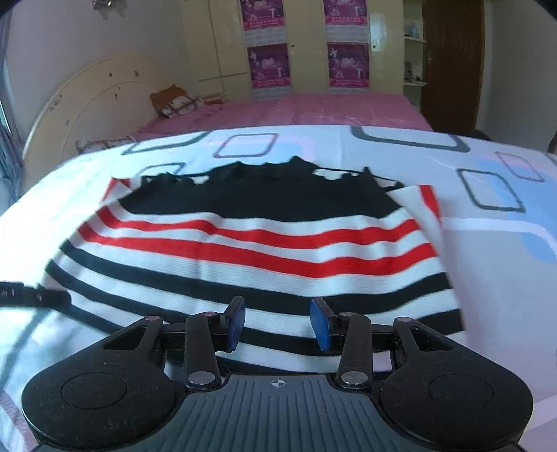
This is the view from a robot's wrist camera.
What depth does the camera see the spot at pixel (307,210) at? Answer in a sentence.
Answer:
The estimated depth of the spot at pixel (307,210) from the camera is 0.9ft.
Please determine how far apart the spot at pixel (475,87) and the spot at pixel (117,309) are. Answer in a sentence.
Answer:
Measured in 3D, the distance from the spot at pixel (475,87) to the spot at pixel (117,309) is 12.0ft.
Which is nearest the camera out of the spot at pixel (332,71) and the spot at pixel (308,325)? Answer in a sentence.
Answer:
Of the spot at pixel (332,71) and the spot at pixel (308,325), nearest the camera position is the spot at pixel (308,325).
Who's closer to the camera, the spot at pixel (293,30) or the spot at pixel (117,309)? Answer in a sentence.
Answer:
In the comparison between the spot at pixel (293,30) and the spot at pixel (117,309), the closer to the camera is the spot at pixel (117,309).
